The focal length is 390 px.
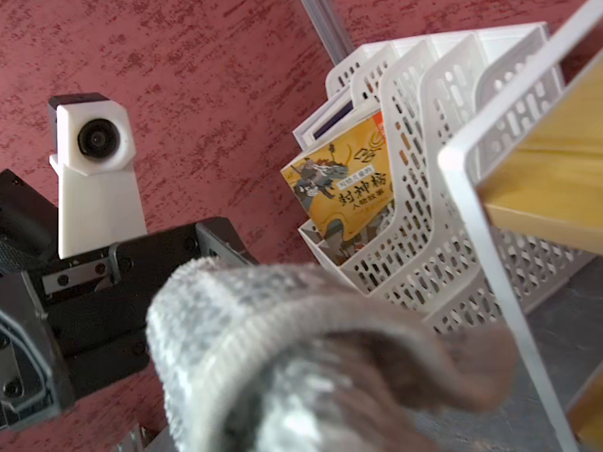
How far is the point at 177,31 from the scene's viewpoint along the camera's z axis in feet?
2.03

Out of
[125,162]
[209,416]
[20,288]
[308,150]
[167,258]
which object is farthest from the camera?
[308,150]

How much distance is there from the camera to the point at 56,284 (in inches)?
7.50

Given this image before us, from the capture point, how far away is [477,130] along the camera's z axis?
0.534 ft

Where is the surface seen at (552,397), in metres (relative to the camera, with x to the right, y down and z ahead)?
(0.135, 0.088, 0.245)

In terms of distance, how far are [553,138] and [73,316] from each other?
0.769 feet

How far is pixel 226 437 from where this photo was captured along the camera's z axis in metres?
0.06

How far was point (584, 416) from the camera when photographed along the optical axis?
0.26 m

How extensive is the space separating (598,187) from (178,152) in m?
0.61

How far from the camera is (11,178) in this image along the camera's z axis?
23.1cm

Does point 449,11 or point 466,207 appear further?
point 449,11

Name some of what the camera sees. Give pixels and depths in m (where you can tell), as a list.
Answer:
- grey striped cloth (293, 416): 0.053 m
- yellow-covered book (345, 187): 0.599 m
- white perforated file organizer (446, 236)

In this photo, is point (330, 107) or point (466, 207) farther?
point (330, 107)

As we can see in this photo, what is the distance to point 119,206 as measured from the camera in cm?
20.9

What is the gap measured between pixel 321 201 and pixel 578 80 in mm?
422

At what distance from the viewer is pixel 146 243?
0.691 ft

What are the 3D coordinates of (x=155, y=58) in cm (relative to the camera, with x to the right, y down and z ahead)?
(-24.2, -25.7, 60.8)

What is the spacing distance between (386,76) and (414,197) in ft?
0.55
